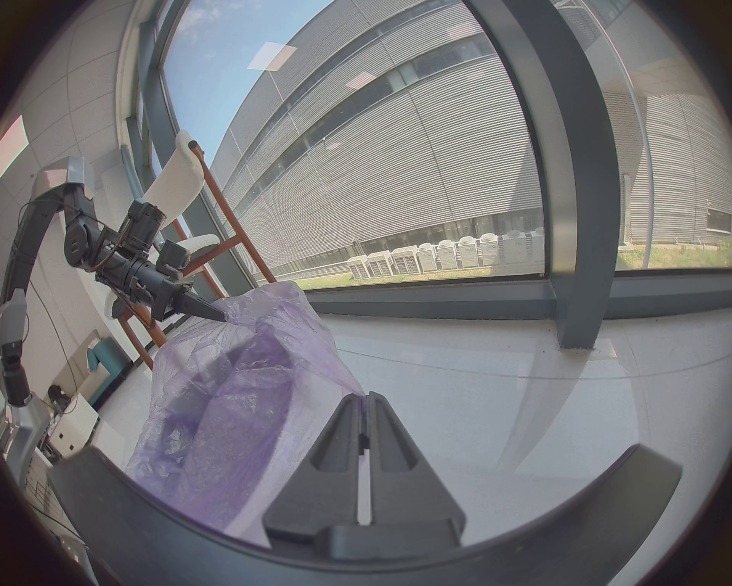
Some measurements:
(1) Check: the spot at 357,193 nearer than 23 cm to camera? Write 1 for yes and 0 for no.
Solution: 0
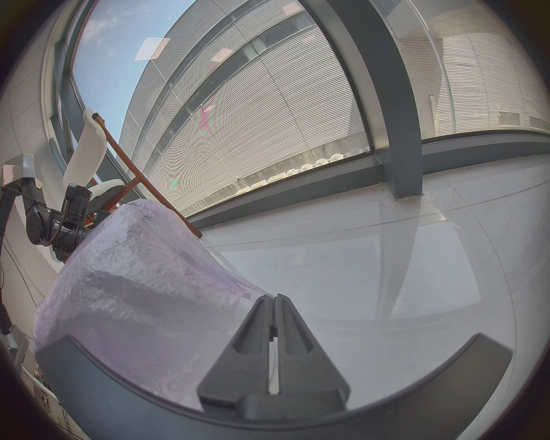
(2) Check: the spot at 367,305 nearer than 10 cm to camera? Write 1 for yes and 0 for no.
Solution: 0
